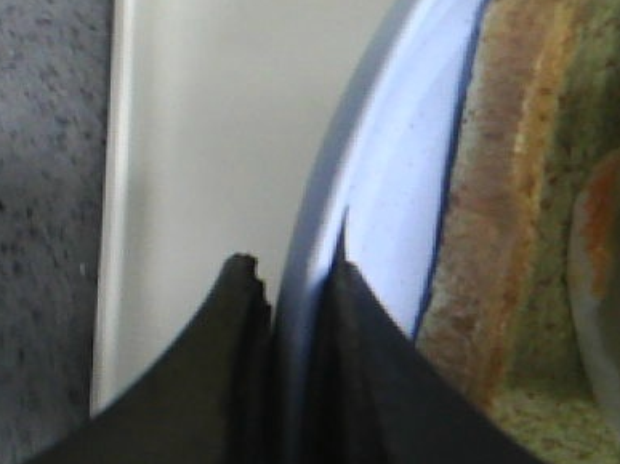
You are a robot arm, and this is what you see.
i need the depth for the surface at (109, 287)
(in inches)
about 7.5in
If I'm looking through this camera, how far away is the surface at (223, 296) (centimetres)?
about 10.8cm
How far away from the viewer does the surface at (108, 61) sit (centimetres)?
about 21.2cm
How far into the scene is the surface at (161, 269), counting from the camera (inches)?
about 8.4in
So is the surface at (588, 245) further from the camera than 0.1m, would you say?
yes
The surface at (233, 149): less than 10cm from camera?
no
